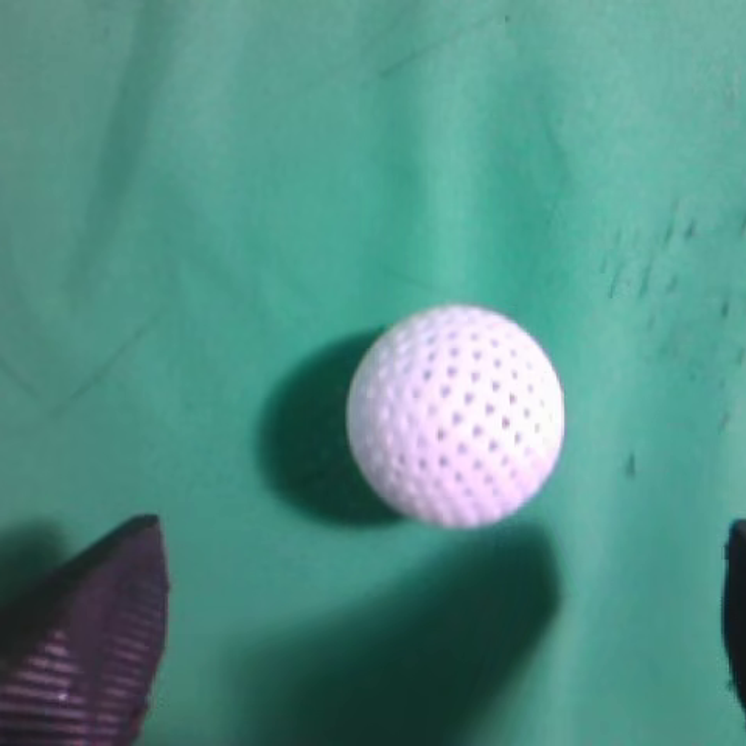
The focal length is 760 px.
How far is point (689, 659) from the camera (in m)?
0.169
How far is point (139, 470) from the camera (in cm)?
16.6
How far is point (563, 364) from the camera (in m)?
0.165
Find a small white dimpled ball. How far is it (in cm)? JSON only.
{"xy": [454, 407], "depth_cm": 12.7}
